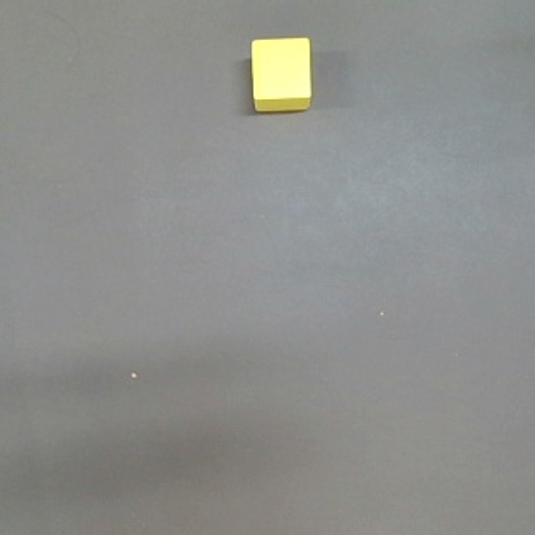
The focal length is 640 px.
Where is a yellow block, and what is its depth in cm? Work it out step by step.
Position in the image: (279, 58)
Edge pixels: (281, 38), (281, 111)
Size in pixels = 111 - 38 = 73 px
Actual size ≈ 5.9 cm
Distance = focal length * actual size / size in pixels = 640 * 5.9 / 73 = 51.7 cm
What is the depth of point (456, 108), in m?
0.587
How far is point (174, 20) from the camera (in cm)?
58.0
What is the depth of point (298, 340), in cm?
61.6
